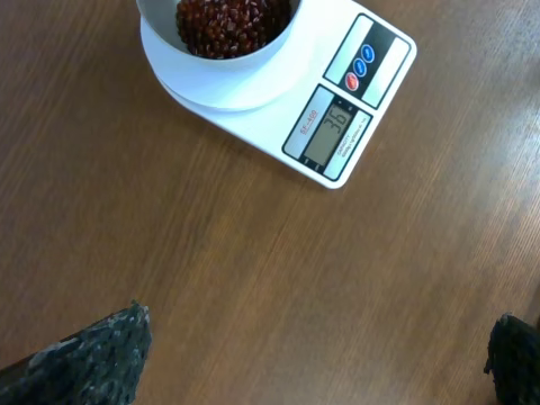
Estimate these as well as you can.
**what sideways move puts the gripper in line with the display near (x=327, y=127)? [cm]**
right by 0.2 cm

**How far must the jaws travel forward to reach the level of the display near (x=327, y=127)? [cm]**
24.3 cm

